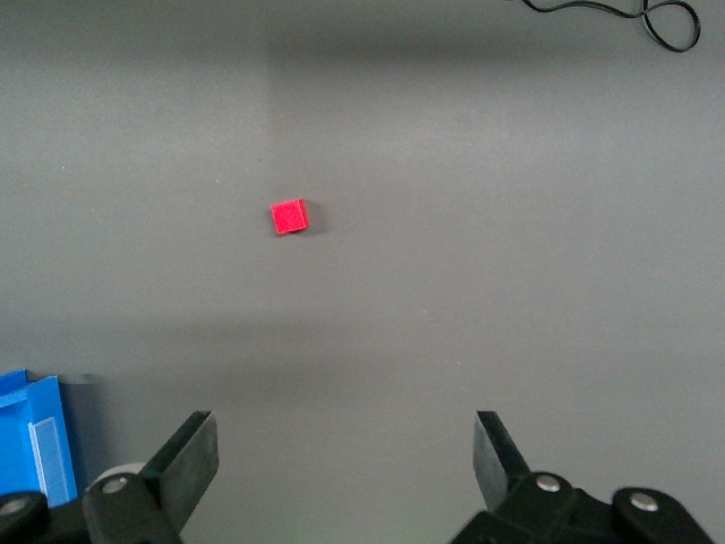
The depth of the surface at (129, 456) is 24.9 inches.
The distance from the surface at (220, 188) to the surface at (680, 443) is 28.7 inches.
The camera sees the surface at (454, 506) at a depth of 25.2 inches.
